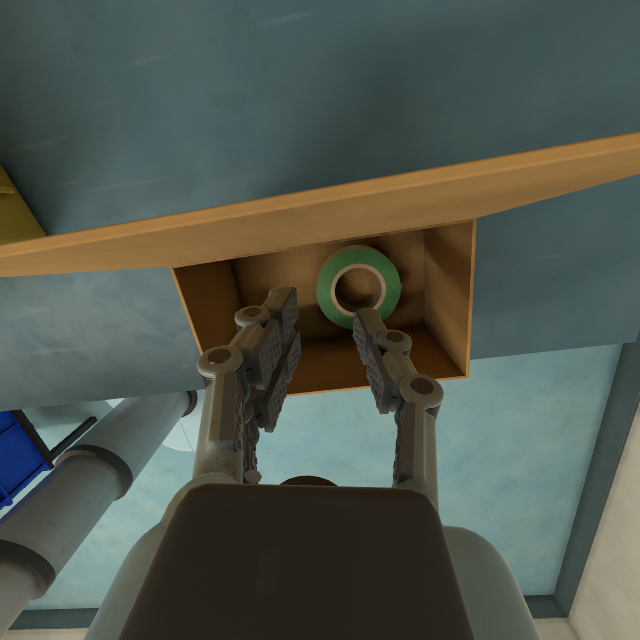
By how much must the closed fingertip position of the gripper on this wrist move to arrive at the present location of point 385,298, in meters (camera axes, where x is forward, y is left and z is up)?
(0.058, -0.046, 0.022)

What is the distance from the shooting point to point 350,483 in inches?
54.34

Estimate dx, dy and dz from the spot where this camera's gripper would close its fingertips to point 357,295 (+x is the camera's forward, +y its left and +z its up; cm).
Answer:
(7.7, -2.7, 2.6)

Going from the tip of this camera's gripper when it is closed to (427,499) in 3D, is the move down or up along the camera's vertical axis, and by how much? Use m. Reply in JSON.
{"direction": "down", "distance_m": 0.016}

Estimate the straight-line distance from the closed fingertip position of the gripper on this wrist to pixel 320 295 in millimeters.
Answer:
64

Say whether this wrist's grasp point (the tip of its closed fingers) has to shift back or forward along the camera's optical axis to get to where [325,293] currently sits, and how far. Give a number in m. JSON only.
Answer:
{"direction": "forward", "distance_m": 0.058}

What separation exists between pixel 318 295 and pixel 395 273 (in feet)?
0.190

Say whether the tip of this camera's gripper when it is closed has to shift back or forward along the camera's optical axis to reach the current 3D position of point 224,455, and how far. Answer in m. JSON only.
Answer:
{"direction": "back", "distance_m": 0.079}

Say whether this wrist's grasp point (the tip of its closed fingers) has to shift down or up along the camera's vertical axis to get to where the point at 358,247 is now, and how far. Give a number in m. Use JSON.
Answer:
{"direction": "up", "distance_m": 0.057}

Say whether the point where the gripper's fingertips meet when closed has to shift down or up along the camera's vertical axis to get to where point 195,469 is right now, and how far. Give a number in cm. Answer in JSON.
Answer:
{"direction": "down", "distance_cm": 3.0}

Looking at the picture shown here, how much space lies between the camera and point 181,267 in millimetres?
151

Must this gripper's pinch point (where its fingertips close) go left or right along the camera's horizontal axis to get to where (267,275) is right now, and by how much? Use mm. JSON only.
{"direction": "left", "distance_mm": 46}

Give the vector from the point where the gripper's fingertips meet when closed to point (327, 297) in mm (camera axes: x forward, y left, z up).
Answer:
(59, -2, 22)

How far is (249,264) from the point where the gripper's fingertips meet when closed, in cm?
10.5

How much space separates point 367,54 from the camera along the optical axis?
16.8 centimetres

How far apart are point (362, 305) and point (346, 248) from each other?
49 mm

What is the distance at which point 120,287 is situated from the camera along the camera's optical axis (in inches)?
9.10

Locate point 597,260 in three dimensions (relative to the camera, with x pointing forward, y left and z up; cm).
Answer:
(20.7, -21.0, 4.5)

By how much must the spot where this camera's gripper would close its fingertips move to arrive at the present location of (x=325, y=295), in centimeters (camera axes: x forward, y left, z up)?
(5.9, -0.1, 2.4)

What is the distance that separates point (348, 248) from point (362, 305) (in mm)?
49
